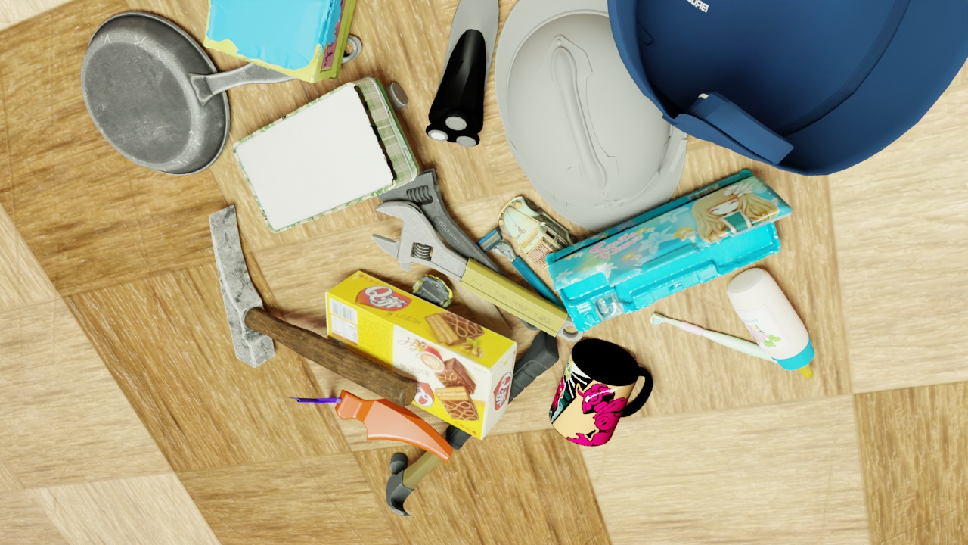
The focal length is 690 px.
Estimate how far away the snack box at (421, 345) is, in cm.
81.7
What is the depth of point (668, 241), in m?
0.636
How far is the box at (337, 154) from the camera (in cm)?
74.2
